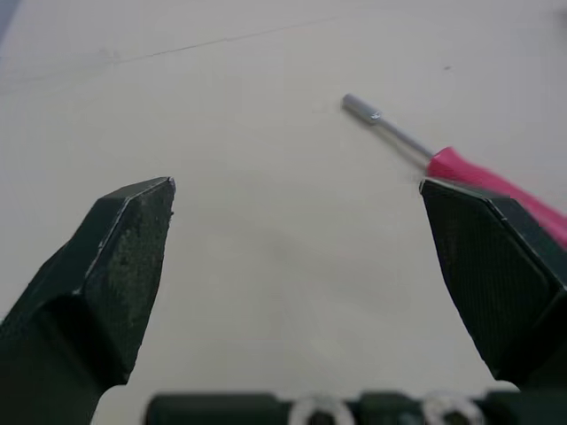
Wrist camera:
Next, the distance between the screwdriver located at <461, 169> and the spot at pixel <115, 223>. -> 18.9 centimetres
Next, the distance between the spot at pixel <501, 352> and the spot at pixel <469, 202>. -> 3.1 centimetres
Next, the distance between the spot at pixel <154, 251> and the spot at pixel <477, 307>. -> 7.2 centimetres
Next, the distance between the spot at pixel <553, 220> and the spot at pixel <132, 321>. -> 17.4 centimetres
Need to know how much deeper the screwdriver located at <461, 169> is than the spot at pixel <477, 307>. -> 12.4 centimetres
